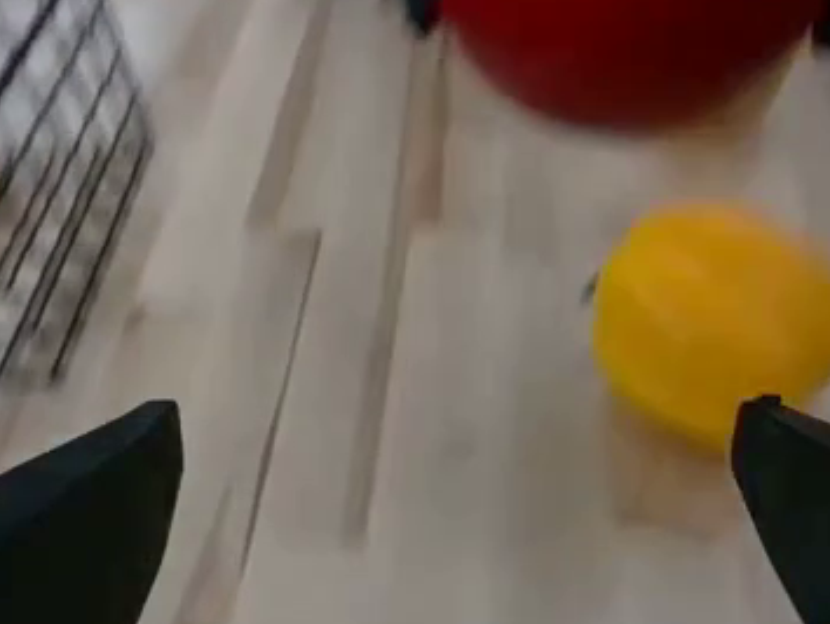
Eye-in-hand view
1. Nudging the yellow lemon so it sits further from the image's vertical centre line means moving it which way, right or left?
Right
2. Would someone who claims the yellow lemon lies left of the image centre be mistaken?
Yes
